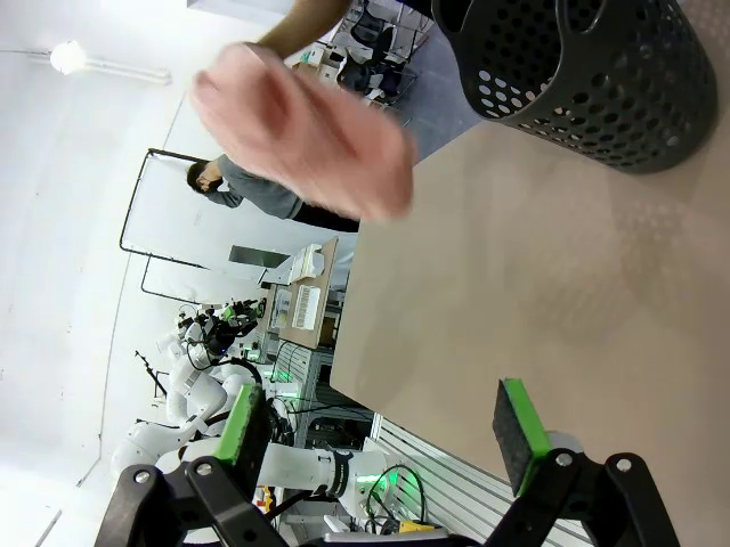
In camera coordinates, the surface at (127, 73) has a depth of 151 in.
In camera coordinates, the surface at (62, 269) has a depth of 143 in.
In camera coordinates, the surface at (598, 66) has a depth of 9 in.
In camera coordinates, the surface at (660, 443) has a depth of 12 in.
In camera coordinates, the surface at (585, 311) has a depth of 17 in.
